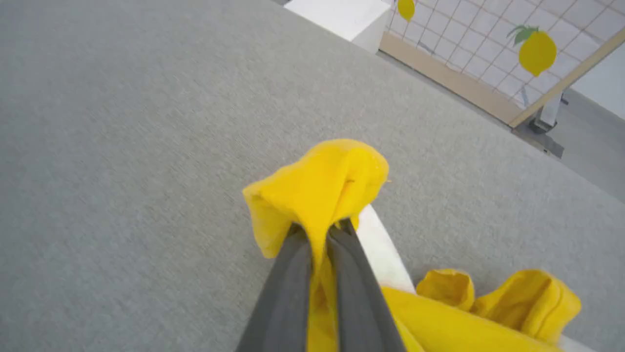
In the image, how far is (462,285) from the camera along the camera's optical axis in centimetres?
15.5

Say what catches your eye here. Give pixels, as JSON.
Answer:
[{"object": "bunched garment", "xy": [322, 181]}]

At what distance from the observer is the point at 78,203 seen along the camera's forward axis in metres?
0.180

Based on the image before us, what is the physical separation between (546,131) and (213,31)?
0.857 metres

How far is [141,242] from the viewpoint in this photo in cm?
17.0

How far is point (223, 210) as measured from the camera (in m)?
0.180

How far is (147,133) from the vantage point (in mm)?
205

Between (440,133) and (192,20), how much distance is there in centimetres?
29.9

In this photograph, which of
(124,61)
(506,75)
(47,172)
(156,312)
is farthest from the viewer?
(506,75)

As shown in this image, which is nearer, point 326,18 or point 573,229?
point 573,229

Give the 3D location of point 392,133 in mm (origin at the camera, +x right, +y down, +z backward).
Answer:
(74, -38, -219)

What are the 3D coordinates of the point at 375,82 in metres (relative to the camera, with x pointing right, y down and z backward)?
(0.066, -0.096, -0.249)

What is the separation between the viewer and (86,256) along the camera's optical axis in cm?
16.5

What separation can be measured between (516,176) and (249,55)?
285 mm

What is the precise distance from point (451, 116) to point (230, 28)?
0.260 m

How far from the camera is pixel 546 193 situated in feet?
0.680

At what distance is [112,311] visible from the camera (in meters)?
0.153

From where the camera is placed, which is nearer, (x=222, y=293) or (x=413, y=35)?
(x=222, y=293)
